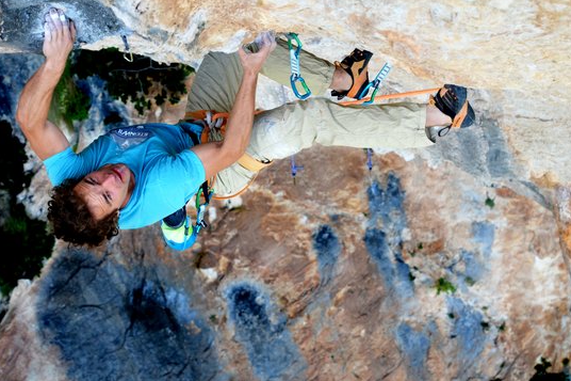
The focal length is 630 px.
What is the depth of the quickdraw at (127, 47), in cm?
451.6
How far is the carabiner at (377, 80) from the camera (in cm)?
435.5
